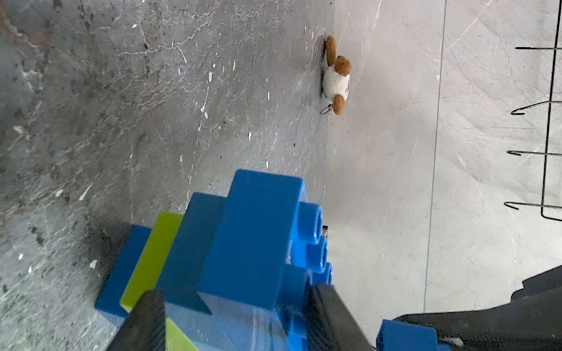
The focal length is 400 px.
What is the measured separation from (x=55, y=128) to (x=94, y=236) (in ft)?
0.14

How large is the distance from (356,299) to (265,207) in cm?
76.2

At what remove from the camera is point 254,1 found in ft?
0.88

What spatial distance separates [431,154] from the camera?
0.73 m

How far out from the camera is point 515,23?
64.5 centimetres

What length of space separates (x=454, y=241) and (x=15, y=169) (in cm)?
75.4

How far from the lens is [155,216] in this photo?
0.583ft

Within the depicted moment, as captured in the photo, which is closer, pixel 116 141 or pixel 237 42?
pixel 116 141

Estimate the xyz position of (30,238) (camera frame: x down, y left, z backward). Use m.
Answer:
(0.017, 0.073, -0.113)

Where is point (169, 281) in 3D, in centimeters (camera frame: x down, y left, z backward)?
(2.8, 3.3, -12.0)

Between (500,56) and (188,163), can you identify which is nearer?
(188,163)

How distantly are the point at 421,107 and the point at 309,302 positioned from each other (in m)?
0.67

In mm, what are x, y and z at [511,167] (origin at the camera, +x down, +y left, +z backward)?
(-21, -369, -700)

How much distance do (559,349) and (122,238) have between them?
180 mm

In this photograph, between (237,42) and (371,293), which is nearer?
(237,42)

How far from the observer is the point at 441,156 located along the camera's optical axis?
72.4 cm

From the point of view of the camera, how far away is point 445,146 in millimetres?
718

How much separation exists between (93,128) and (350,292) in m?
0.76

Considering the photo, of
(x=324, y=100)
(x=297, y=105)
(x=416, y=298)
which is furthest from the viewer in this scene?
(x=416, y=298)

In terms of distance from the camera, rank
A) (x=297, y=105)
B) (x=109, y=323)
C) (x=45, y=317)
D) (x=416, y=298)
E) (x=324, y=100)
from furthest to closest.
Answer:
(x=416, y=298) → (x=324, y=100) → (x=297, y=105) → (x=109, y=323) → (x=45, y=317)

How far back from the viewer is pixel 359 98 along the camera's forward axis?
730 mm

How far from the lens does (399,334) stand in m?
0.17

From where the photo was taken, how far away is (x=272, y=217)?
10.7 centimetres
